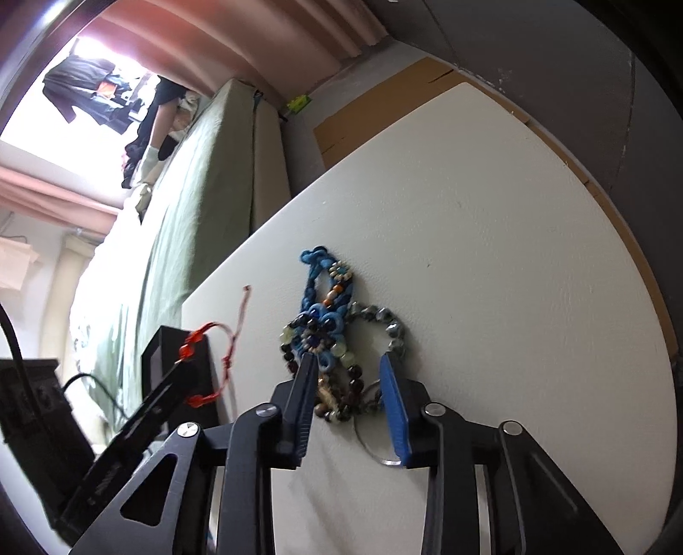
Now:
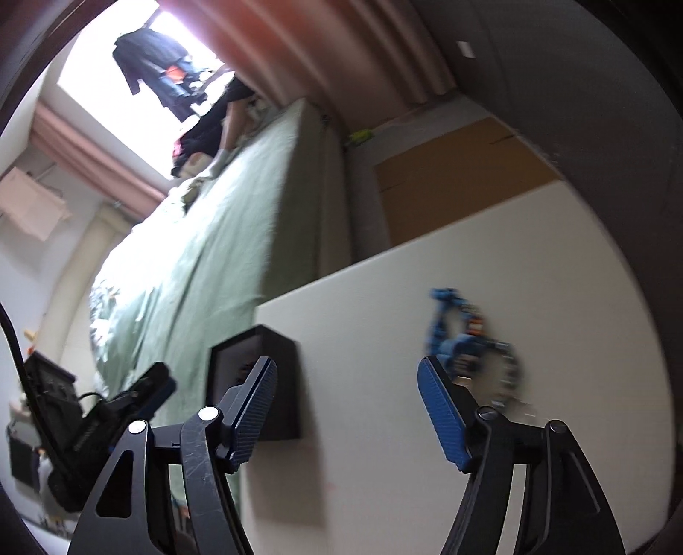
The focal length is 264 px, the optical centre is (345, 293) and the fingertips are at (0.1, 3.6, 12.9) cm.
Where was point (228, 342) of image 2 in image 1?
[149, 348]
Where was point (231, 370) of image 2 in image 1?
[159, 374]
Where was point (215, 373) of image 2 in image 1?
[150, 379]
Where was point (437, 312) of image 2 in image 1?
[308, 277]
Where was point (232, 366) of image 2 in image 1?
[159, 369]
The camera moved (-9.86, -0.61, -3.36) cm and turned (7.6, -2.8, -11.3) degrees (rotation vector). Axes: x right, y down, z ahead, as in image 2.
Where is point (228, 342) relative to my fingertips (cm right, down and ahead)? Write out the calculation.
Match in image 1: (149, 348)
Lens distortion: too large to triangulate
Depth by eye ≈ 29.2 cm
Right of the camera ≈ -14.1 cm
Down from the camera ≈ 5.9 cm
Offset = (right, down, depth) − fingertips = (-14.1, 5.9, 29.2) − (0.1, 3.6, 12.9) = (-14.2, 2.3, 16.3) cm
Between the fingers? no
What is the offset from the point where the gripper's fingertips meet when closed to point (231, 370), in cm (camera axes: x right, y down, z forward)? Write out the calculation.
Match in image 1: (159, 374)
Lens distortion: too large to triangulate
Depth by eye ≈ 31.4 cm
Right of the camera ≈ -15.0 cm
Down from the camera ≈ 10.1 cm
Offset = (right, down, depth) − fingertips = (-15.0, 10.1, 31.4) − (0.1, 3.6, 12.9) = (-15.1, 6.5, 18.5) cm
Between the fingers? no
